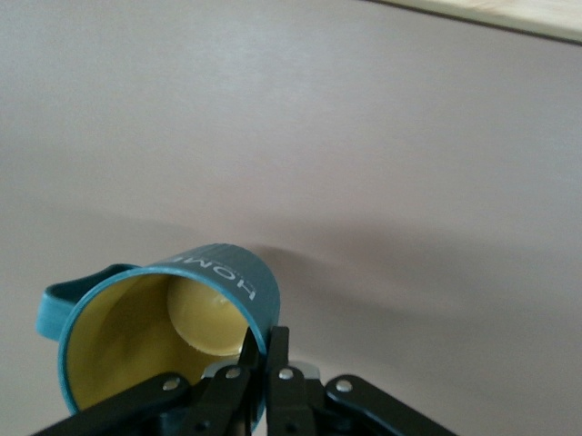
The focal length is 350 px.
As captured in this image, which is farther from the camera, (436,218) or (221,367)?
(436,218)

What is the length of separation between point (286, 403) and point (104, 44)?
299 mm

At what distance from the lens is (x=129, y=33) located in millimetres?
271

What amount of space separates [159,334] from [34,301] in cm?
20.0

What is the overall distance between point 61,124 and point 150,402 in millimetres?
277

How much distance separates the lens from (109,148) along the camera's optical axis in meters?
0.29

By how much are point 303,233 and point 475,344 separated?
0.537 ft

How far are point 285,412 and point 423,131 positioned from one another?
225 millimetres

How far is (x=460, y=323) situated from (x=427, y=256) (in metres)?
0.06

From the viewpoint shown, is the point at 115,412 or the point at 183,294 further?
the point at 183,294

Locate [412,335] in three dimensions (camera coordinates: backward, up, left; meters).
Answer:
(-0.284, -0.094, -0.097)

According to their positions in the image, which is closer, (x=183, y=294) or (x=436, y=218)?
(x=183, y=294)

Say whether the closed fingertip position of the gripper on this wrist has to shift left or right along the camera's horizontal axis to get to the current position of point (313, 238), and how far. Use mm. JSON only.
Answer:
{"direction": "right", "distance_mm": 27}

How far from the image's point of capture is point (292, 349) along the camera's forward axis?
0.30m

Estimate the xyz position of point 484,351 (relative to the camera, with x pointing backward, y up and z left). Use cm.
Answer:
(-27.9, -10.6, -15.3)

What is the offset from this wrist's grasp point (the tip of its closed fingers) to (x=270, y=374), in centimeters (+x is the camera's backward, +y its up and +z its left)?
(4.6, 0.8, -0.3)

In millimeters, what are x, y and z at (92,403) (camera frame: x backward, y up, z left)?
(-160, -85, 92)

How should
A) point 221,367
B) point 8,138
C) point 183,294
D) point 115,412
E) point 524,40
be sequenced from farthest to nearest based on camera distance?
1. point 8,138
2. point 524,40
3. point 183,294
4. point 221,367
5. point 115,412

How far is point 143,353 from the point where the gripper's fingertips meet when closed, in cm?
8.0

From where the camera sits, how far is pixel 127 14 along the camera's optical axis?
0.27 metres

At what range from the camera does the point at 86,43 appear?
277 mm

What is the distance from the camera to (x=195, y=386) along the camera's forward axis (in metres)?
0.12

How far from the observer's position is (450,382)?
287mm

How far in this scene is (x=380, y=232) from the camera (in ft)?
0.90

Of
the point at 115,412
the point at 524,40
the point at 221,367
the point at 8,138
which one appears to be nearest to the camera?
the point at 115,412

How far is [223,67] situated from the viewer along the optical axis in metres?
0.27

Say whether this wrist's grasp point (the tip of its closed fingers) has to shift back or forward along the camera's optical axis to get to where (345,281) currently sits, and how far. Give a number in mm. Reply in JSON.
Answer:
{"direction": "forward", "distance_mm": 121}
